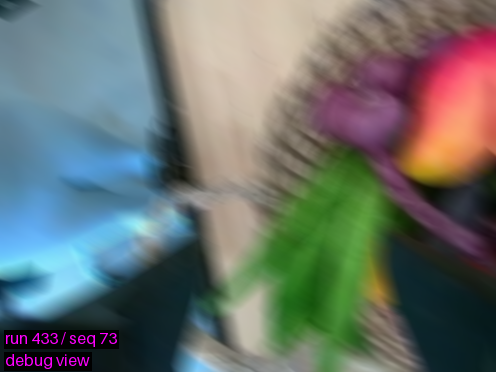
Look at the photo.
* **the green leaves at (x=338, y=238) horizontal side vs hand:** Right
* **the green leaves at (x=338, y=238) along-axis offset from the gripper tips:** 13.0 cm
